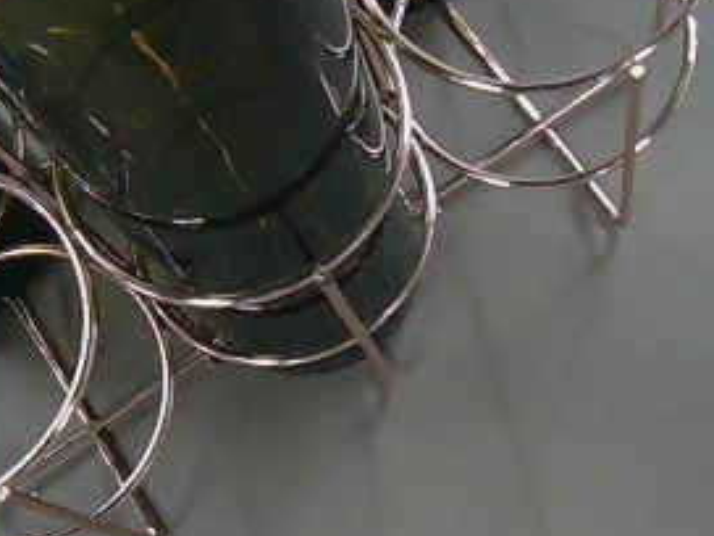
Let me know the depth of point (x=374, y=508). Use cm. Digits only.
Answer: 36.8
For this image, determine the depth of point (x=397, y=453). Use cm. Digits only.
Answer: 37.2
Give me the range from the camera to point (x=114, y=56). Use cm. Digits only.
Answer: 21.6
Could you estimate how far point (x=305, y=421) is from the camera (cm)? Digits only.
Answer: 38.0
